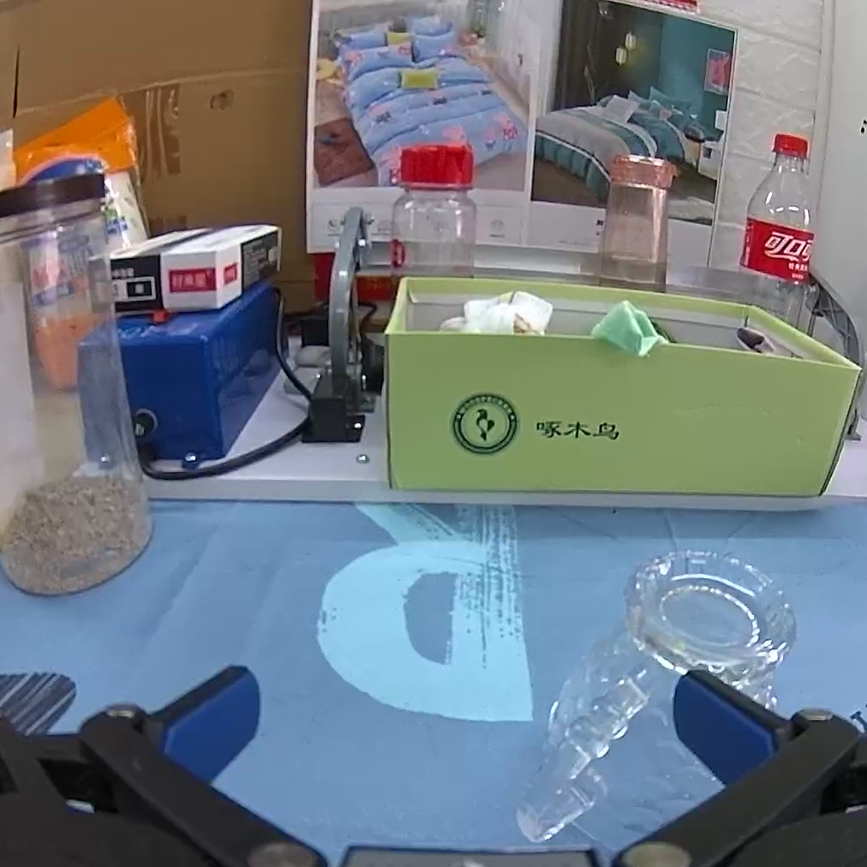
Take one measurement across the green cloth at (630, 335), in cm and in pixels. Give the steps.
Real size ≈ 2.8 cm
Endpoints: (606, 313), (649, 353)
Size in pixels = √((649 − 606)² + (353 − 313)²) = 59 px
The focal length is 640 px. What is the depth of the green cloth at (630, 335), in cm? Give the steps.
Distance = focal length × real size ÷ size in pixels = 640 × 2.8 ÷ 59 = 30.4 cm
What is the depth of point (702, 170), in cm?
54.1
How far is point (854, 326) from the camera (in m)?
0.431
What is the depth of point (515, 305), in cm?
37.1
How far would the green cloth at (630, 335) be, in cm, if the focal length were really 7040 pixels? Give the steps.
Distance = focal length × real size ÷ size in pixels = 7040 × 2.8 ÷ 59 = 334.1 cm
